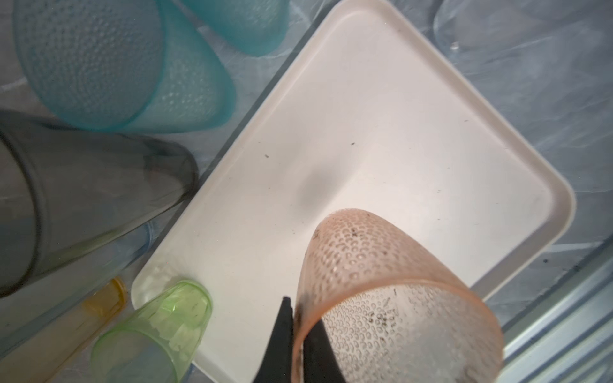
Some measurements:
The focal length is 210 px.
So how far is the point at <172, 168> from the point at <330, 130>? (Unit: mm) Roughly 150 millimetres.
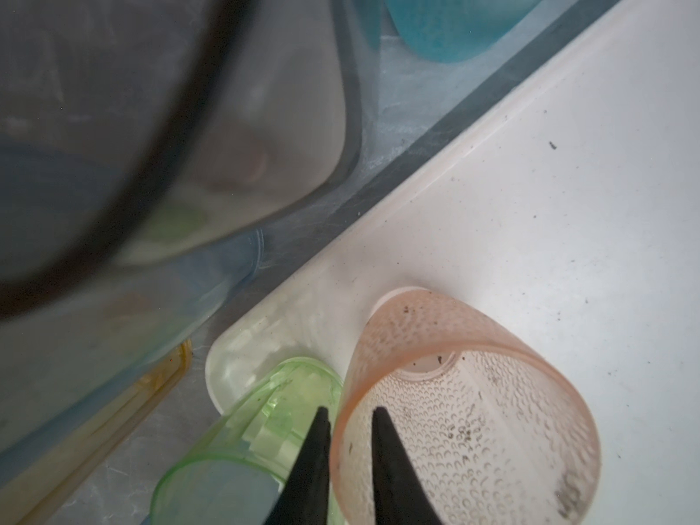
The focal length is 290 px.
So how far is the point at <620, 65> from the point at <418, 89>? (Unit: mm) Roughly 81 millimetres.
